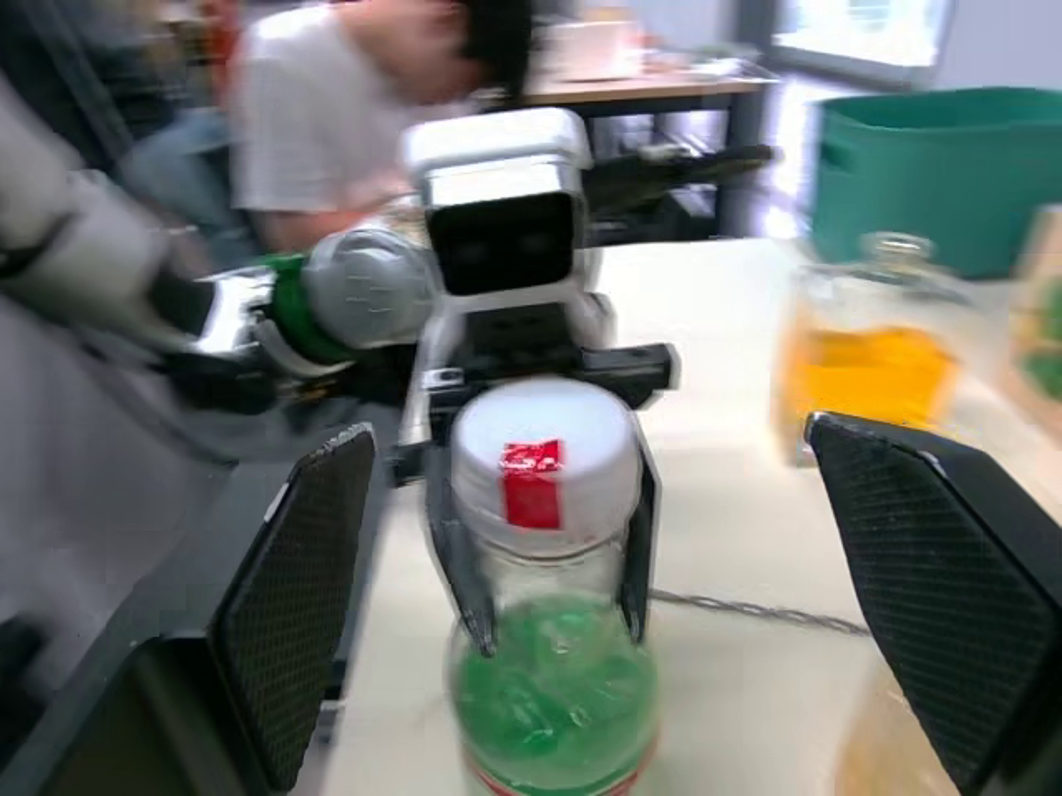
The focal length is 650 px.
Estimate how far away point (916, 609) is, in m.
0.07
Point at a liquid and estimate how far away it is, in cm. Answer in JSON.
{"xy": [555, 712], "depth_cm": 15.3}
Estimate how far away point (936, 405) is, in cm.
37.2
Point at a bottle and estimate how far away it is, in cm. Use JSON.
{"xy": [875, 330], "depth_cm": 35.9}
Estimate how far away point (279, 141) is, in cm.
89.3
